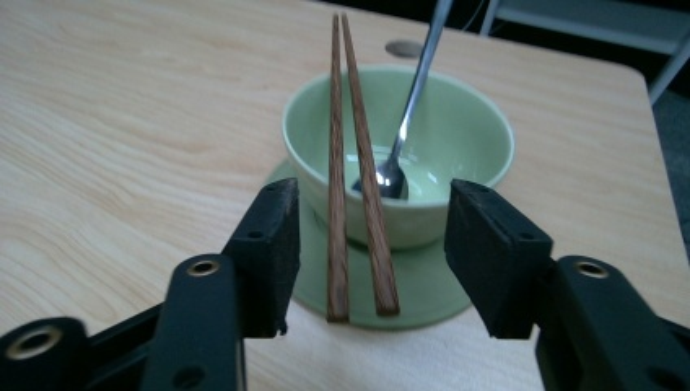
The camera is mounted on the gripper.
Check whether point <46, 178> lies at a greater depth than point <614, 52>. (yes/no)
no
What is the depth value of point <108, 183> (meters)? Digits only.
0.246
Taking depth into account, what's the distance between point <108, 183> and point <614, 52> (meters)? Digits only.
2.138
